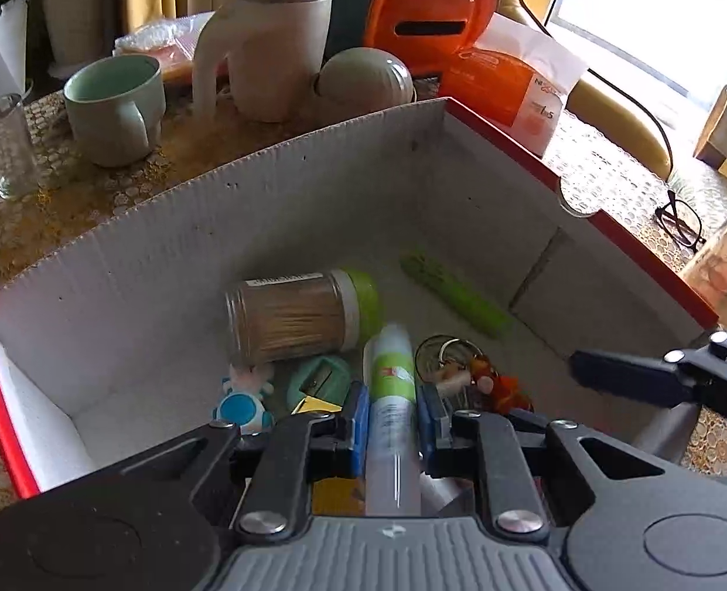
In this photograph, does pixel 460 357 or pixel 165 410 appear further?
pixel 460 357

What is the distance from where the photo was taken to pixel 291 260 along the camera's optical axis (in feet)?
0.827

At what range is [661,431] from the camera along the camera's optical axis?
15.6cm

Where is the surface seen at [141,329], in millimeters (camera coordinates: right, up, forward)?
(-110, -17, 198)

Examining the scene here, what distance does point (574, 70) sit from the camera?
37.1 centimetres

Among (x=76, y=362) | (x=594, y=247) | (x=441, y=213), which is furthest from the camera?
(x=441, y=213)

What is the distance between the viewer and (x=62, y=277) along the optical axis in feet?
0.472

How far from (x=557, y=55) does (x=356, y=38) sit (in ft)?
0.675

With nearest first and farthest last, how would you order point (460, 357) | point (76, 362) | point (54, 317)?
point (54, 317)
point (76, 362)
point (460, 357)

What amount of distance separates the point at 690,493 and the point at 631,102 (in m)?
0.947

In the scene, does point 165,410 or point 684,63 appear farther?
point 684,63

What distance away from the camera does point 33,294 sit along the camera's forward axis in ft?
0.447

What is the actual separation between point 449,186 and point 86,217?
0.271 meters

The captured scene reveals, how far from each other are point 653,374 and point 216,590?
6.15 inches

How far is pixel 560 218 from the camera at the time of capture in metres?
0.220

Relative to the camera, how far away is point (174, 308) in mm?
207

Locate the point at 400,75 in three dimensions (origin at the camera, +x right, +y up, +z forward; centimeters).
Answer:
(2.9, 18.3, 33.3)

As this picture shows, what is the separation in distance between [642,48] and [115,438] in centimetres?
274.4

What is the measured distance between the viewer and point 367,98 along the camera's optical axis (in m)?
0.332

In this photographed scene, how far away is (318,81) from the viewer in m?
0.339

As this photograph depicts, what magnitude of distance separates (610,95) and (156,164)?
83.3cm

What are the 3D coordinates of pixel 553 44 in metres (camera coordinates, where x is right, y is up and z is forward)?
(0.192, 0.259, 0.368)
